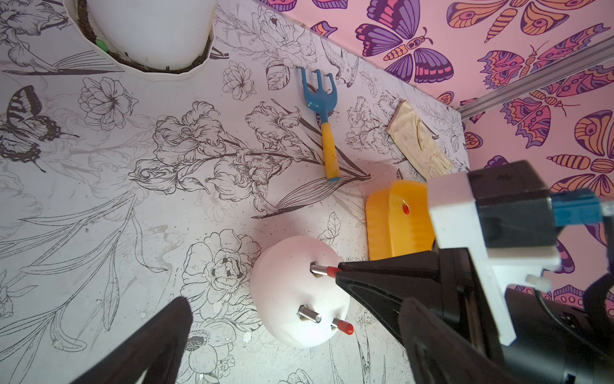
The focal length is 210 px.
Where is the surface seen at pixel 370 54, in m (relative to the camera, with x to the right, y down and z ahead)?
(0.190, -0.321, 0.553)

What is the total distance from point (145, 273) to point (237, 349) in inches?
5.70

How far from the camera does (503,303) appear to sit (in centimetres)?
11.7

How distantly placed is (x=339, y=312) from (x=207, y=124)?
0.286m

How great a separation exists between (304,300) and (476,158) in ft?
2.714

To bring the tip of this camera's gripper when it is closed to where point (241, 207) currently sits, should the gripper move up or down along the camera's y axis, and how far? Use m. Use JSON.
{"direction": "up", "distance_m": 0.024}

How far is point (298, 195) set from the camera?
1.198ft

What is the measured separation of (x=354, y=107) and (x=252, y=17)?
0.841 ft

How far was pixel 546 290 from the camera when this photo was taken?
0.385ft

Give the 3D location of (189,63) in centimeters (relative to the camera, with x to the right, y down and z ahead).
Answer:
(-15.1, -16.5, 30.3)

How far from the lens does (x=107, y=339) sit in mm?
221

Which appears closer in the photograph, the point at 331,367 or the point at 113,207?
the point at 113,207

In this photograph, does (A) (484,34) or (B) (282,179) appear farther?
(A) (484,34)

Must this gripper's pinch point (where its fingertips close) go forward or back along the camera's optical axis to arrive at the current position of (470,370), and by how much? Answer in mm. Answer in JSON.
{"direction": "back", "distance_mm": 34}

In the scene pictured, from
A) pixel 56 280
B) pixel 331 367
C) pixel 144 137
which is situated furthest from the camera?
pixel 331 367

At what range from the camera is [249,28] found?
14.99 inches

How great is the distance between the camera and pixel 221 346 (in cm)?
26.9

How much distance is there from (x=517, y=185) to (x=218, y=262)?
29.2 centimetres

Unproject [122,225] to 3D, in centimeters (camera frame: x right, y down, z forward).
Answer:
(-19.7, 3.9, 24.5)

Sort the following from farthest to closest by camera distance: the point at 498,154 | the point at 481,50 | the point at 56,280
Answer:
the point at 498,154
the point at 481,50
the point at 56,280

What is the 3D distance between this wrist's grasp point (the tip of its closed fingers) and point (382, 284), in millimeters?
100

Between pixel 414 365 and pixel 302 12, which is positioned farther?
pixel 302 12

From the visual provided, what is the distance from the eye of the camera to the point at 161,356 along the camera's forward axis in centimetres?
7.6

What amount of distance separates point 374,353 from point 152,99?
514mm

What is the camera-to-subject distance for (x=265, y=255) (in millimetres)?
265

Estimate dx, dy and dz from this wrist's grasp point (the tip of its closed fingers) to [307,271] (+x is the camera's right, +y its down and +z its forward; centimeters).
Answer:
(1.1, 3.1, 13.0)

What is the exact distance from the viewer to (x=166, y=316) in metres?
0.079
